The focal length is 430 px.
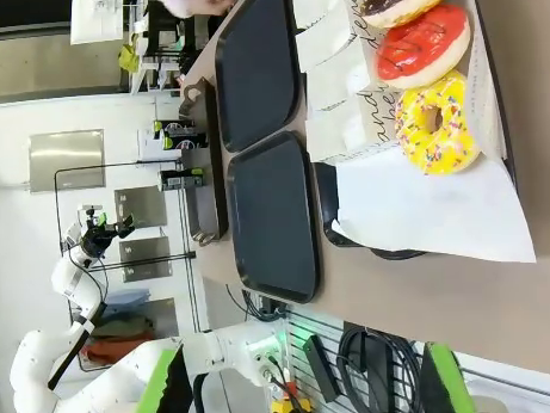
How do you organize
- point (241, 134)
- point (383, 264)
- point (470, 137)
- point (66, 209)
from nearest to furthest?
point (470, 137), point (383, 264), point (241, 134), point (66, 209)

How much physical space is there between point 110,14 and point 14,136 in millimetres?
1092

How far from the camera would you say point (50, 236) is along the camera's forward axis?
8.533 ft

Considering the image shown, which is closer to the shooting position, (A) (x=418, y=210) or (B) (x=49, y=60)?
(A) (x=418, y=210)

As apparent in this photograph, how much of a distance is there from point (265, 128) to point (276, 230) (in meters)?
0.159

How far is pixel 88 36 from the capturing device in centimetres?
206.7

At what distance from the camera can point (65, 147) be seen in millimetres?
2644

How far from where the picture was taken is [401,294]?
1.506ft

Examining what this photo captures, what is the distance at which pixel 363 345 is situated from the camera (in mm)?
699

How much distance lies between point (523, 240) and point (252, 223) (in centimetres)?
51.9

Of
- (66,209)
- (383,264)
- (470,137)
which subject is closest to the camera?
(470,137)

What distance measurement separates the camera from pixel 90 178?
2701mm

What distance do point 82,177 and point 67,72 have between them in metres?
1.010

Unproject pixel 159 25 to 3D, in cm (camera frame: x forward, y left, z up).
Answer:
(247.3, 71.1, 112.1)

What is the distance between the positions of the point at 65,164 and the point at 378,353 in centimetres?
256.7

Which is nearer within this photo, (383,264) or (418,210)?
(418,210)

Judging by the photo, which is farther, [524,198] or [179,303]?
[179,303]

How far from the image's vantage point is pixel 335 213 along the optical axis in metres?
0.527

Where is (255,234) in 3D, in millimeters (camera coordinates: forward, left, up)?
(735, 33, -47)

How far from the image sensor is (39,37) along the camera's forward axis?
2.964 meters

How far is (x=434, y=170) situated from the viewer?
325 millimetres

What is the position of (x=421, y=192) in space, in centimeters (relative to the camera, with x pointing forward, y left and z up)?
(36.8, -12.9, 1.3)

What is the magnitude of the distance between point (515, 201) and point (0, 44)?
12.244ft
